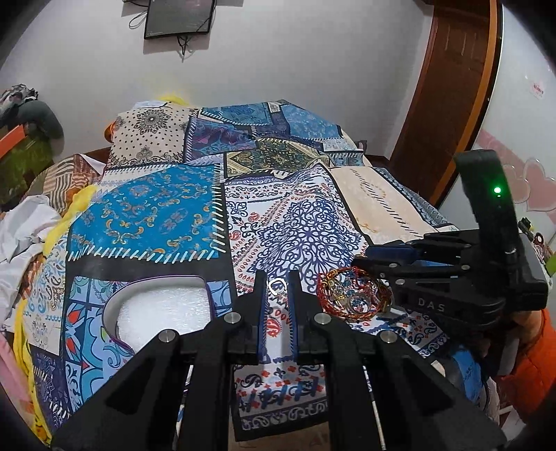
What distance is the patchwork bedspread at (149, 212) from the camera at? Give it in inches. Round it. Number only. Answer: 10
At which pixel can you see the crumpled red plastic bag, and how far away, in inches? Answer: Can't see any crumpled red plastic bag.
